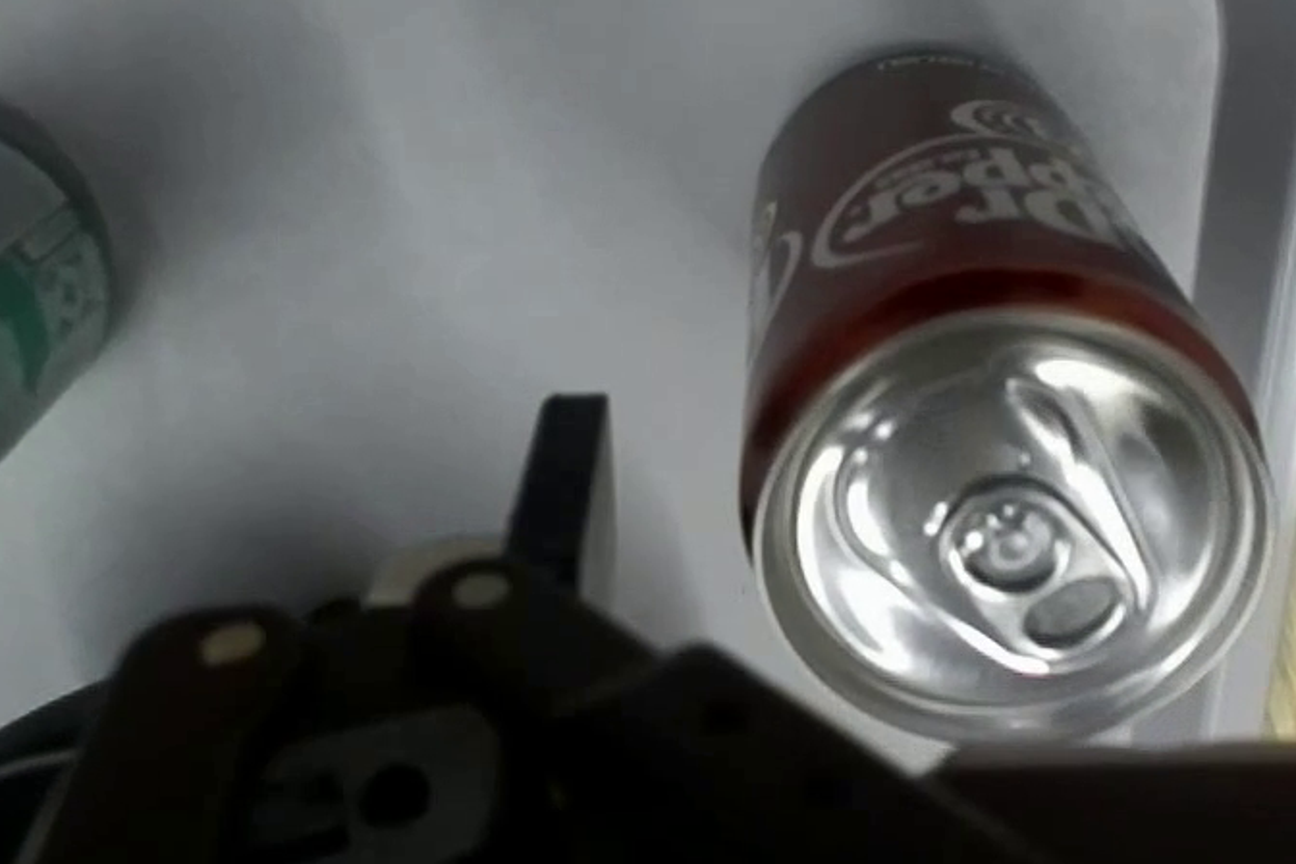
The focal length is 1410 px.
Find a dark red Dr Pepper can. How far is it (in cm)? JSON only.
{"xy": [999, 467], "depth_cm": 14.3}
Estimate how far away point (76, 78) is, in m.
0.240
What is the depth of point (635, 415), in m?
0.262
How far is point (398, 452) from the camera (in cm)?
26.7
